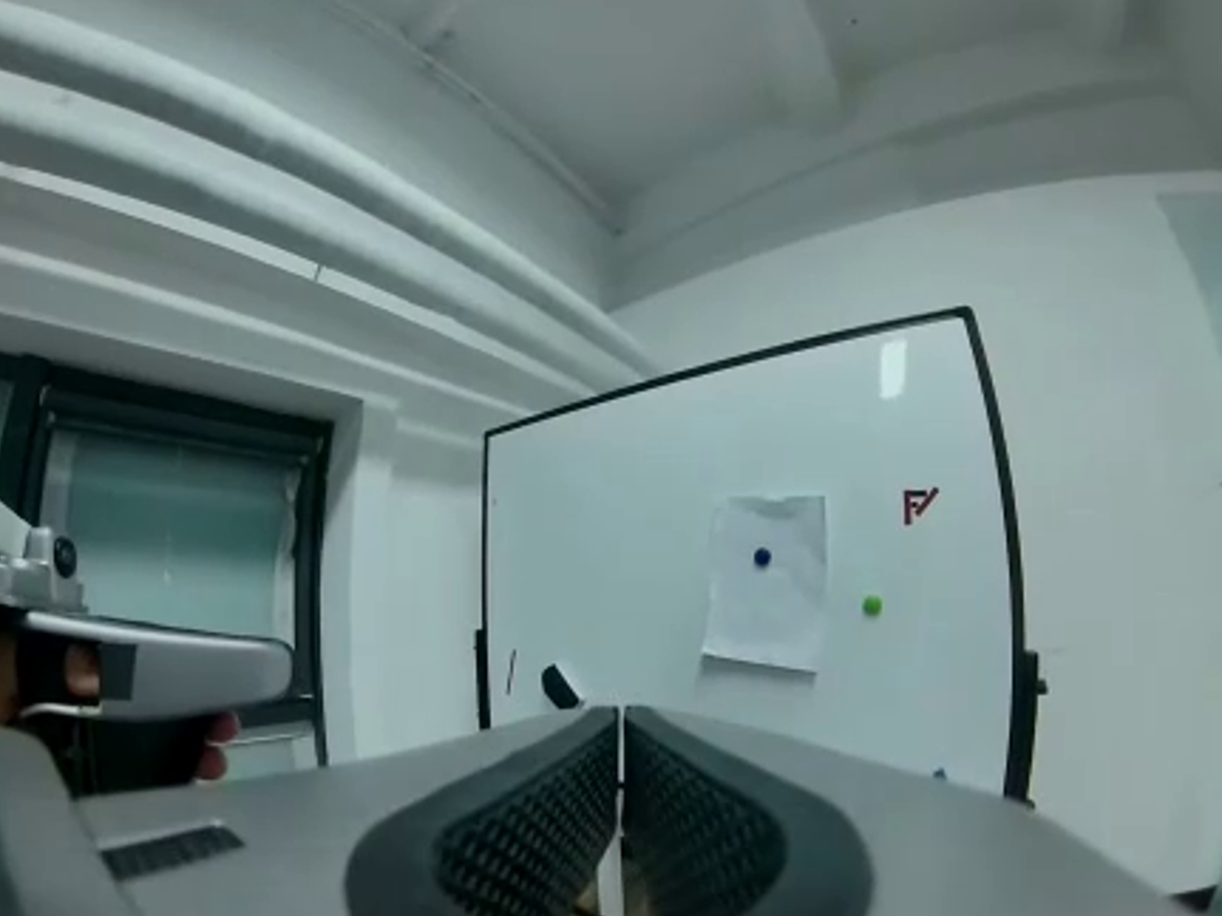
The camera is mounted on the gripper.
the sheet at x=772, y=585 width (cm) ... 21.4
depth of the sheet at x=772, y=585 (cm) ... 72.5
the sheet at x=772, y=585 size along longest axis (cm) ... 30.6
